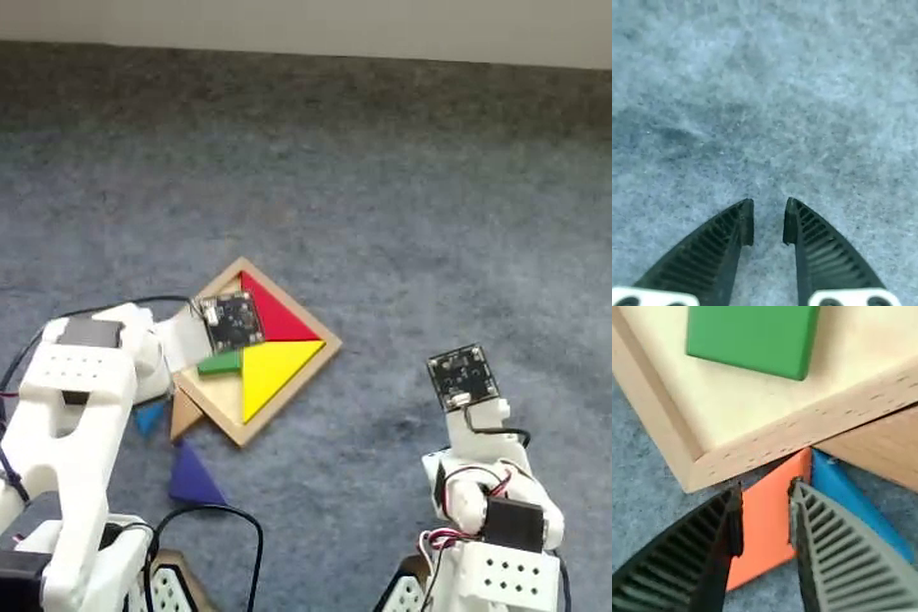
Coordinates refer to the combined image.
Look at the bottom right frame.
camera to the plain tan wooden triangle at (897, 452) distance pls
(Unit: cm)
12.4
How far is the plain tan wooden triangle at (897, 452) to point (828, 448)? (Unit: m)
0.020
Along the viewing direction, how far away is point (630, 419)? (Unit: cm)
15.2
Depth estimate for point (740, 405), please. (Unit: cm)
13.7
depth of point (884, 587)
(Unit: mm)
87
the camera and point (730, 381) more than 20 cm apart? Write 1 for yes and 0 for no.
0
